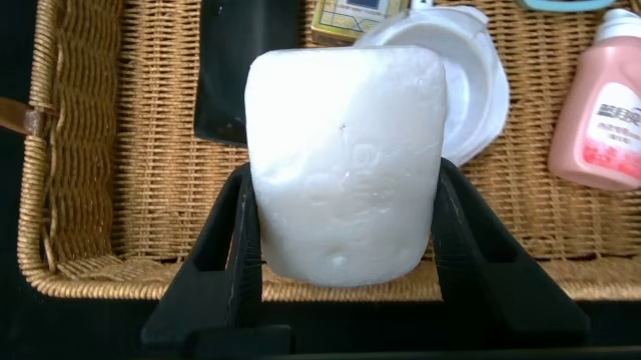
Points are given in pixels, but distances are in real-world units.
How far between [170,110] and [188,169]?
0.047m

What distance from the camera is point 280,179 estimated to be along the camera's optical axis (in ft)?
0.328

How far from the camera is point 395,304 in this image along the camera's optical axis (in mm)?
226

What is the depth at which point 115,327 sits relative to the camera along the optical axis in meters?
0.230

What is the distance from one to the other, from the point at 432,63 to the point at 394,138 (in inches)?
0.95

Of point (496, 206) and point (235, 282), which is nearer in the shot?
point (235, 282)

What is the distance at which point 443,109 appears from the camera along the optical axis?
98mm

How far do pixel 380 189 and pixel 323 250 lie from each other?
0.029 metres

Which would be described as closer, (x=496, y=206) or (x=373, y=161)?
(x=373, y=161)

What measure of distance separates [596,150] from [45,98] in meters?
0.330

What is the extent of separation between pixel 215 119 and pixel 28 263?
0.129 meters

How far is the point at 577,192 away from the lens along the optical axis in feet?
0.742

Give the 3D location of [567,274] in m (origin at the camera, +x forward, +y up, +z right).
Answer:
(0.183, -0.055, 0.144)

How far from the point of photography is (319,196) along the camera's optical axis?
0.101 m

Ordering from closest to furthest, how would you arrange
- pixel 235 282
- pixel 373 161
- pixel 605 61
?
pixel 235 282 → pixel 373 161 → pixel 605 61

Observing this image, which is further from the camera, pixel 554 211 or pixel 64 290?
pixel 554 211

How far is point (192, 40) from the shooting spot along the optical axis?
9.69 inches

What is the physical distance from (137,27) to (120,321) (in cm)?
22.0

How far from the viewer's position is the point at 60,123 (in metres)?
0.191

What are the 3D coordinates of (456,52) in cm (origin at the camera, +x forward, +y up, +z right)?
(18.8, 7.4, 8.3)

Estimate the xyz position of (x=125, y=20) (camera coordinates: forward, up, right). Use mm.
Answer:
(247, 122, -146)

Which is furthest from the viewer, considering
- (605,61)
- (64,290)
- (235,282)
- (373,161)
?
(605,61)

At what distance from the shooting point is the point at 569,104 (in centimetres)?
21.4
